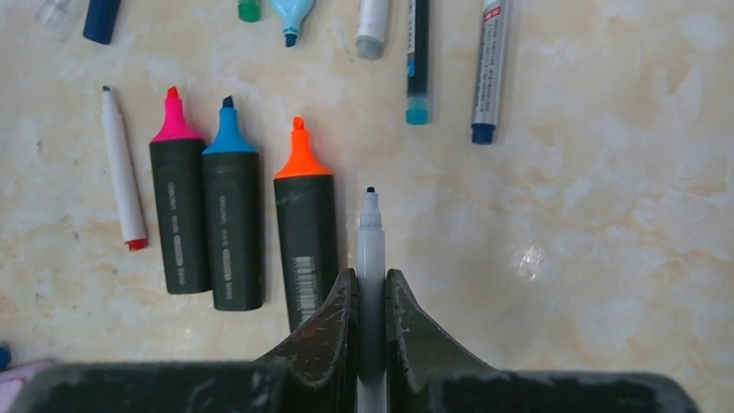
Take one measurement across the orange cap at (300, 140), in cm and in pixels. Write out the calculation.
True size ~ 2.7 cm
Edge pixels: (298, 116), (303, 175)
Size in pixels = sqrt((303 - 298)**2 + (175 - 116)**2) = 59 px
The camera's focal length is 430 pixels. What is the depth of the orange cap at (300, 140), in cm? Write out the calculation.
Depth = focal length * true size / size in pixels = 430 * 2.7 / 59 = 19.7 cm
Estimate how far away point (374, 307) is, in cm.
11.0
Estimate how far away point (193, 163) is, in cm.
20.2
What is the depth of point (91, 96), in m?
0.228
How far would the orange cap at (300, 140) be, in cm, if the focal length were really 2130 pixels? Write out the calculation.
Depth = focal length * true size / size in pixels = 2130 * 2.7 / 59 = 97.5 cm
